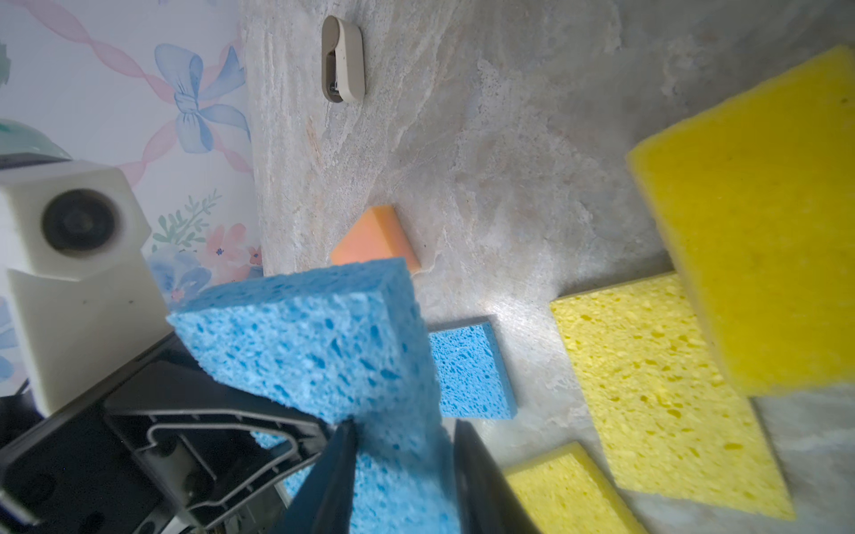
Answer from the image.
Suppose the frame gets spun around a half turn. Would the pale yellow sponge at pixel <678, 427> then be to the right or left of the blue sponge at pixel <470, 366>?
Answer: left
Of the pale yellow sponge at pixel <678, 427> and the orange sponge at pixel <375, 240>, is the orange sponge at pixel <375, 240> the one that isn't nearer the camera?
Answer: yes
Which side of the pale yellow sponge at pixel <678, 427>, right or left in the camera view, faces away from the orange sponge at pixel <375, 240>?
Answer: right
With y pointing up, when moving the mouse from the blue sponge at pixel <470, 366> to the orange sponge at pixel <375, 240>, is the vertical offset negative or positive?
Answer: positive
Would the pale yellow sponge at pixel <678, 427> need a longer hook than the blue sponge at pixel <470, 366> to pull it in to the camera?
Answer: no
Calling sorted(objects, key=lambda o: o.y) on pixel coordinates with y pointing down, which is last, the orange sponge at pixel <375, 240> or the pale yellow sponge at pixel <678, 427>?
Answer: the pale yellow sponge
